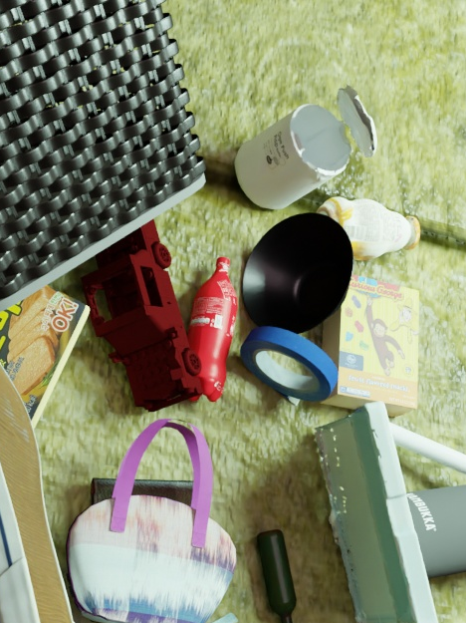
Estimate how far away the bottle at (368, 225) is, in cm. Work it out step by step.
Edge pixels: (316, 212), (418, 219)
Real span ≈ 10.5 cm
Apparent span = √((418 - 316)² + (219 - 212)²) = 102 px
Focal length ≈ 910 px
Distance = focal length × real span / apparent span = 910 × 10.5 / 102 = 93.7 cm
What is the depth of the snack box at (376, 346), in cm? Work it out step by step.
Edge pixels: (357, 275), (357, 408)
Real span ≈ 13.4 cm
Apparent span = 408 - 275 = 133 px
Distance = focal length × real span / apparent span = 910 × 13.4 / 133 = 91.7 cm
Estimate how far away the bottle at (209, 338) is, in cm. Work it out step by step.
Edge pixels: (227, 257), (202, 394)
Real span ≈ 12.9 cm
Apparent span = √((227 - 202)² + (394 - 257)²) = 139 px
Distance = focal length × real span / apparent span = 910 × 12.9 / 139 = 84.5 cm
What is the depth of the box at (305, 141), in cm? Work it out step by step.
Edge pixels: (240, 187), (367, 111)
Real span ≈ 14.4 cm
Apparent span = √((367 - 240)² + (187 - 111)²) = 148 px
Distance = focal length × real span / apparent span = 910 × 14.4 / 148 = 88.5 cm
